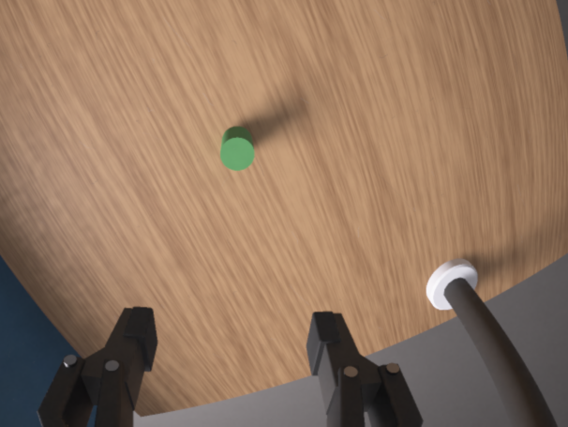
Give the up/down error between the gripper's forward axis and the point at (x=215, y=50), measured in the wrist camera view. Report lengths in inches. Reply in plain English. Roughly 3.8 in up.
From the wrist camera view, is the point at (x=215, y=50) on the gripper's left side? yes
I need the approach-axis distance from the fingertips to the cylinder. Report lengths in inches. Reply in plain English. Approx. 10.2 in.
